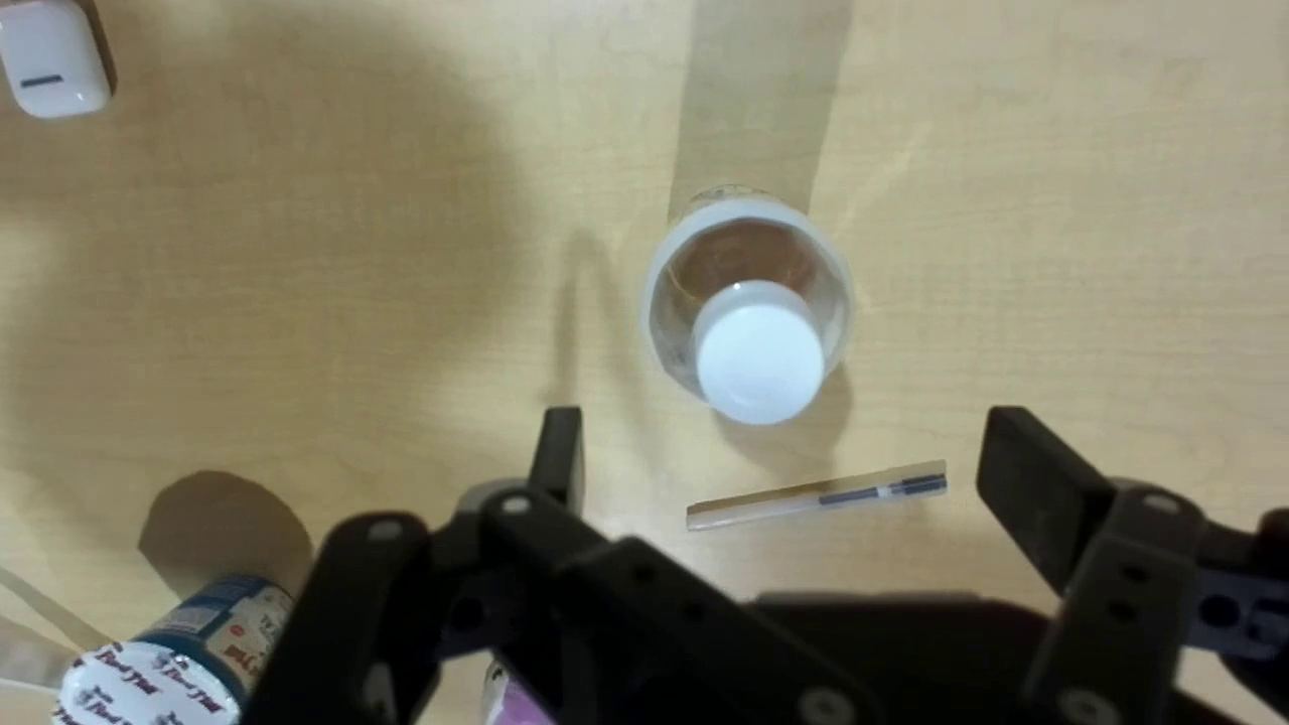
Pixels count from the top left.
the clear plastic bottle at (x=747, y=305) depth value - 0.170 m
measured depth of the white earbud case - 0.348 m
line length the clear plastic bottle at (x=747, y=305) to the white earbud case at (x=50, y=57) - 0.376 m
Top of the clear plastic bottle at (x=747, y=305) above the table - 0.210 m
